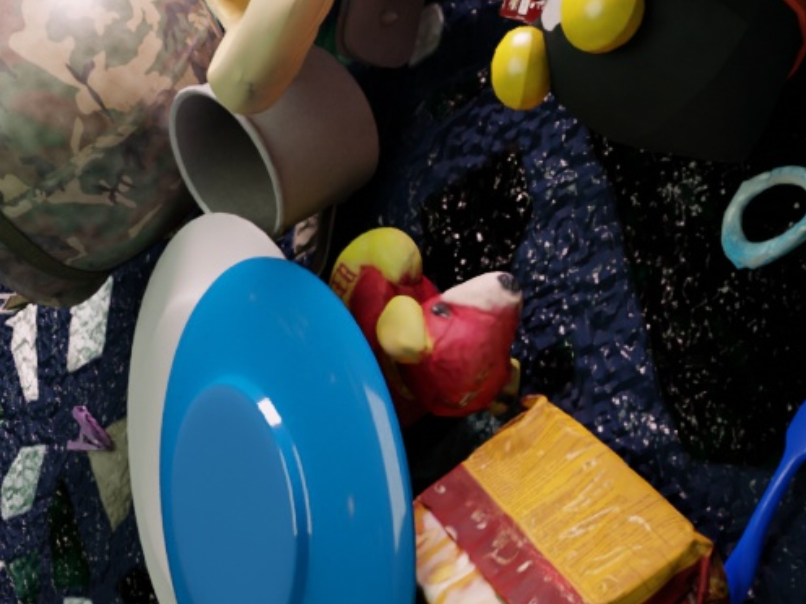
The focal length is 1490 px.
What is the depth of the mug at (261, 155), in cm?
73.1
